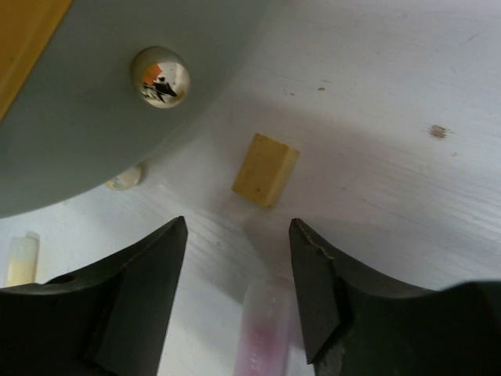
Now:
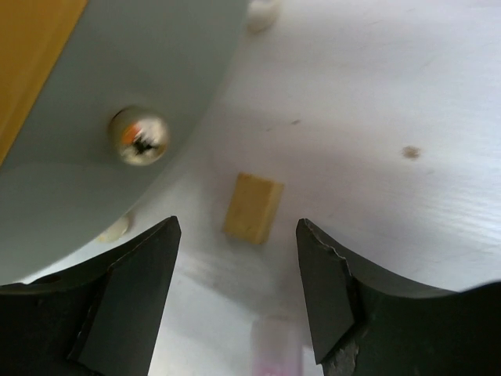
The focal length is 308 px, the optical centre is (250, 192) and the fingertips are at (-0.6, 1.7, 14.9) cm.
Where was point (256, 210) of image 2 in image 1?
[268, 173]
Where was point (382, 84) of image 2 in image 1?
[418, 57]
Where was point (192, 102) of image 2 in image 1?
[218, 53]
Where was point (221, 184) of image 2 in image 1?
[236, 144]
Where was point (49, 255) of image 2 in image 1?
[58, 194]
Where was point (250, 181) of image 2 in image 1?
[266, 144]
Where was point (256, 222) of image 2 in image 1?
[267, 185]
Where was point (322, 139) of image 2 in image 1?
[346, 109]
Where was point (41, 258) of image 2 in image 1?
[50, 195]
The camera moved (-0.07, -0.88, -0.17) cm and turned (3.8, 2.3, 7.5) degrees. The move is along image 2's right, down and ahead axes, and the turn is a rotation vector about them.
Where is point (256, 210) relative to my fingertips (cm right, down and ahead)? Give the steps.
Same point in image 1: (268, 173)
Lens distortion: small
Without the rotation = (268, 173) rotated by (-3.8, -2.3, -7.5) degrees = (254, 192)
Disparity in y = 192 - 210 = -18 px
Pixels from centre = 192 - 192 = 0 px
Depth = (focal length · move down - pixels from centre · move ahead) / disparity = (308 · (-0.88) - 0 · (-0.17)) / (-18) = (-271.04 - 0) / (-18) = -271.04 / (-18) = 15.1 cm
Right of the camera = (x - centre x) · depth / focal length = (256 - 250) · 15.1 / 308 = 0.3 cm
Down from the camera = (y - centre y) · depth / focal length = (210 - 192) · 15.1 / 308 = 0.9 cm
From the fingertips = (right, down, depth) - fingertips = (0.3, 0.9, 15.1) - (-0.6, 1.7, 14.9) = (0.9, -0.8, 0.2) cm
Between the fingers? maybe
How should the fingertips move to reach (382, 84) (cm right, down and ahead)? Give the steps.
Same point in image 1: (418, 57)
Lens distortion: small
Without the rotation = (418, 57) rotated by (-3.8, -2.3, -7.5) degrees = (381, 64)
Disparity in y = 64 - 84 = -20 px
Pixels from centre = 64 - 192 = -128 px
Depth = (focal length · move down - pixels from centre · move ahead) / disparity = (308 · (-0.88) - (-128) · (-0.17)) / (-20) = (-271.04 - 21.76) / (-20) = -292.8 / (-20) = 14.6 cm
Right of the camera = (x - centre x) · depth / focal length = (382 - 250) · 14.6 / 308 = 6.3 cm
Down from the camera = (y - centre y) · depth / focal length = (84 - 192) · 14.6 / 308 = -5.1 cm
From the fingertips = (right, down, depth) - fingertips = (6.3, -5.1, 14.6) - (-0.6, 1.7, 14.9) = (6.9, -6.8, -0.3) cm
Between the fingers? no
